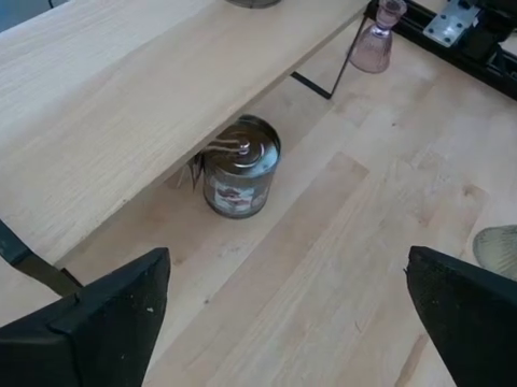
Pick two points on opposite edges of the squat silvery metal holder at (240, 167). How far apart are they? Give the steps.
True size: about 10.6 cm
Edge pixels: (206, 201), (278, 137)
Size in the image = sqrt((278 - 206)^2 + (201 - 137)^2) = 96 px
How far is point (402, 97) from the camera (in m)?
0.521
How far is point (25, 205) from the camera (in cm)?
22.2
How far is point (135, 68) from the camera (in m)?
0.289
